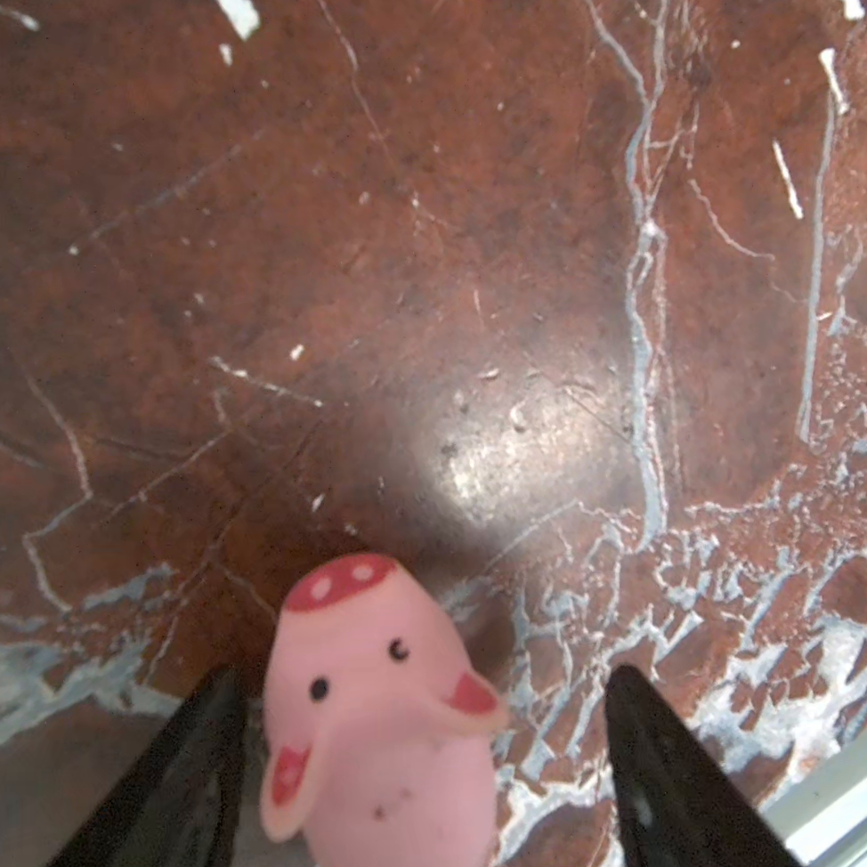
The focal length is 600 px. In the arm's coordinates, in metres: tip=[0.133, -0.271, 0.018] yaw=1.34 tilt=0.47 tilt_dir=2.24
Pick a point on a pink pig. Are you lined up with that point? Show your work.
Pink pig: pixel (375, 717)
Spot straight below the gripper: (426, 707)
Offset right in the image ≈ -0.012 m
Offset up in the image ≈ 0.010 m
Image right, in the arm's axes = (cos(yaw), sin(yaw)) = (cos(1.34), sin(1.34)) = (0.229, 0.973)
Image up, in the arm's axes = (-sin(yaw), cos(yaw)) = (-0.973, 0.229)
Move = offset right · image right + offset up · image up = -0.012 · (0.229, 0.973) + 0.010 · (-0.973, 0.229) = (-0.012, -0.009) m
New position = tip + move = (0.133, -0.271) + (-0.012, -0.009) = (0.121, -0.280) m
Length of the move = √((-0.012)² + (-0.009)²) = 0.015 m
Lined up (within 0.02 m)? 0.015 < 0.02, so yes
